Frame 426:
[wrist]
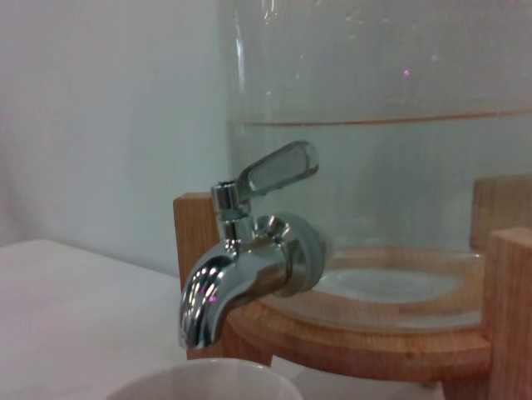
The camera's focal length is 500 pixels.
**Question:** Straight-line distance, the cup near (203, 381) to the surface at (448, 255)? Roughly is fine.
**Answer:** 112 millimeters

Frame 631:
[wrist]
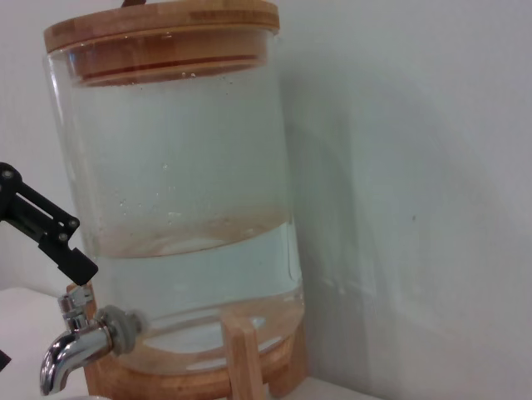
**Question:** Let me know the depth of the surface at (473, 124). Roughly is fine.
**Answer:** 347 millimeters

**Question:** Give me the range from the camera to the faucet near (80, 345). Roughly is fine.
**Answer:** 311 millimeters

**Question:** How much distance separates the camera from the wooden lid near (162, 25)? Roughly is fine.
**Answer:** 273 millimeters

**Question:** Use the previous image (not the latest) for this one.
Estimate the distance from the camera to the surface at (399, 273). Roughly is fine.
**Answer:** 194 millimeters

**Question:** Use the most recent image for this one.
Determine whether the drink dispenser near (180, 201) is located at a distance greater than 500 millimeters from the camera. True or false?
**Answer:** false

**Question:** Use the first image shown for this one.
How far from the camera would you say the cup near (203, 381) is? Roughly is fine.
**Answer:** 214 millimeters

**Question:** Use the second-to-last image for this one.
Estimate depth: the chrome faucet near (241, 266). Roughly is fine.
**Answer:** 183 millimeters

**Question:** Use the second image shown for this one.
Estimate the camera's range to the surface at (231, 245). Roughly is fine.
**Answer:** 318 millimeters

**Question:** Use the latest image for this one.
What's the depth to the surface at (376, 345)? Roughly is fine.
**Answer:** 442 millimeters

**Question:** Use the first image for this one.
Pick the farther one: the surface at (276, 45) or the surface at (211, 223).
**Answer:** the surface at (211, 223)

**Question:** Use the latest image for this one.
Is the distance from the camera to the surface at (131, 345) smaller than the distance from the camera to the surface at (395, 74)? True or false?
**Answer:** true

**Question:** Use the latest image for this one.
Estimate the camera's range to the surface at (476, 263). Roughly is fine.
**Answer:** 369 millimeters

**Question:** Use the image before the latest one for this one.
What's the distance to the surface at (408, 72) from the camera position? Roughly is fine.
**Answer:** 177 millimeters

